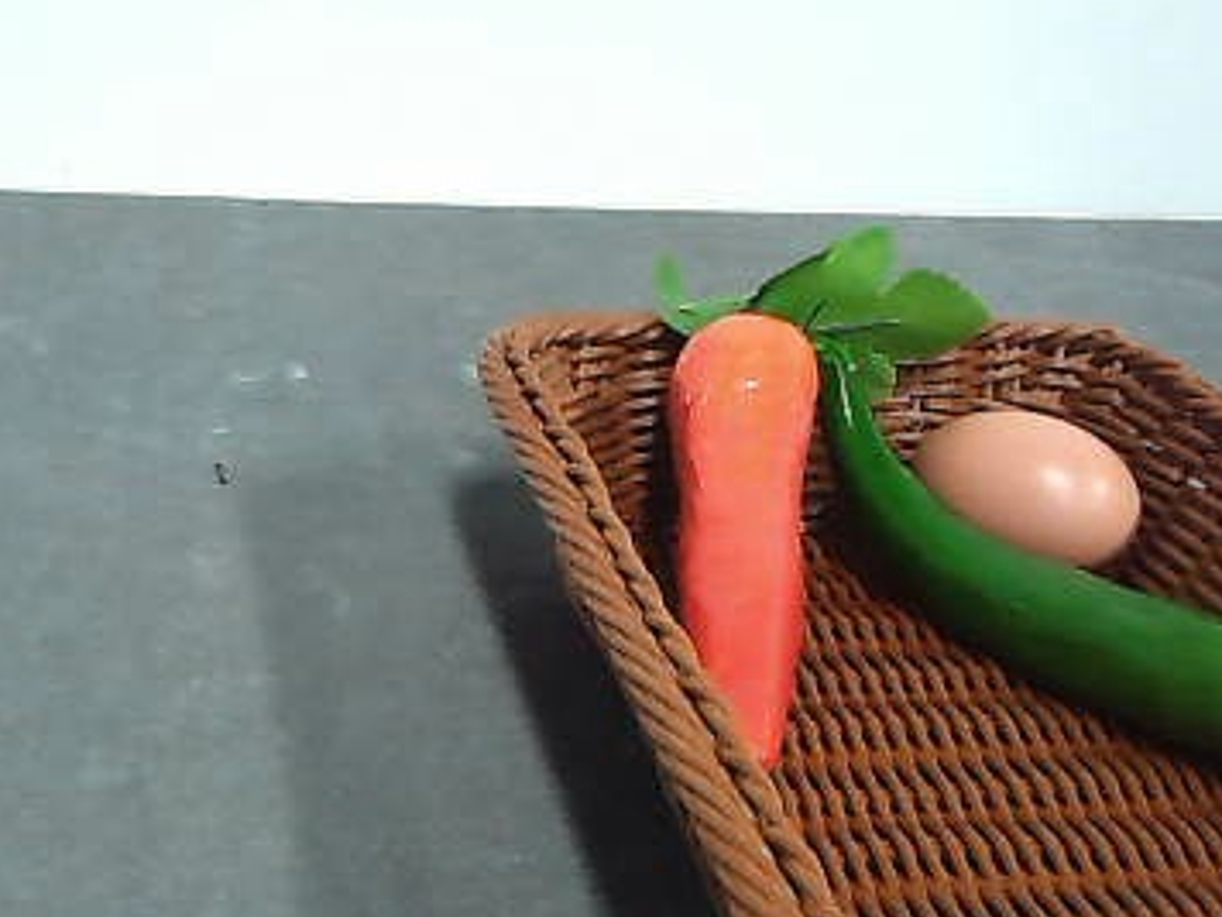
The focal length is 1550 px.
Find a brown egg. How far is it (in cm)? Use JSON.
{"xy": [1031, 479], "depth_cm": 40.7}
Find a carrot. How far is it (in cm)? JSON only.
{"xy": [746, 376], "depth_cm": 38.8}
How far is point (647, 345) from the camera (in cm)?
43.6
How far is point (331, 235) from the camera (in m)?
0.679
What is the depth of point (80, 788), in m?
0.343
